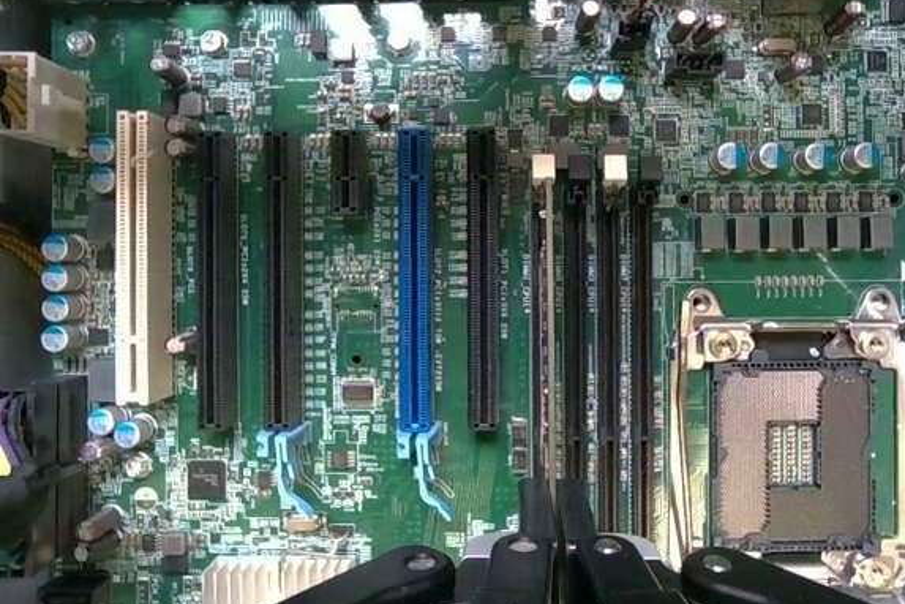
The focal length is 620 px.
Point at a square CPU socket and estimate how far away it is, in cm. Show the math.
Location: (790, 448)
Edges: (791, 551), (793, 363)
Apparent span = √((793 − 791)² + (551 − 363)²) = 188 px
Physical span ≈ 5.9 cm
Distance from the camera = focal length × physical span / apparent span = 620 × 5.9 / 188 = 19.5 cm
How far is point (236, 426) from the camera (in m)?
0.20
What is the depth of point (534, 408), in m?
0.19
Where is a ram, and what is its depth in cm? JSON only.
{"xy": [547, 353], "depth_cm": 18.8}
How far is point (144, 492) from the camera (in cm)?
19.4
